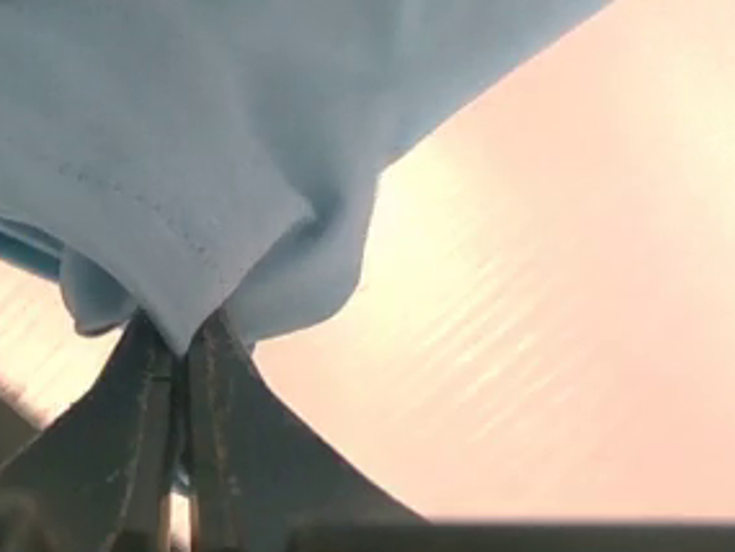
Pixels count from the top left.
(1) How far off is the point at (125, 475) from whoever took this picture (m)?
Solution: Its depth is about 0.085 meters.
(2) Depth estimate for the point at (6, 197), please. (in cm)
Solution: That's 13.8 centimeters.
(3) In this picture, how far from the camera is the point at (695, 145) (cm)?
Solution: About 24.1 centimeters.
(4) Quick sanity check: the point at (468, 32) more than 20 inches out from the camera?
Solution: No
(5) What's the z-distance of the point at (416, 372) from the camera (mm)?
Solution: 238 millimeters, roughly.
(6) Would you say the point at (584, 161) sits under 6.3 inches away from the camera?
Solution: No
